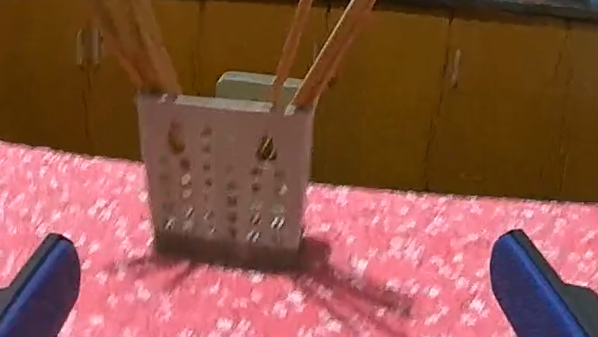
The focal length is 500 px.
<question>Tell me how wide the pale perforated utensil holder at (x=227, y=166) is.</question>
<answer>127 mm</answer>
<question>Give the depth of the slim pale wooden chopstick at (x=277, y=96) relative to the camera.</question>
<answer>365 mm</answer>
<question>how far away is the pale perforated utensil holder at (x=227, y=166) from the camera in this shot</question>
<answer>377 mm</answer>
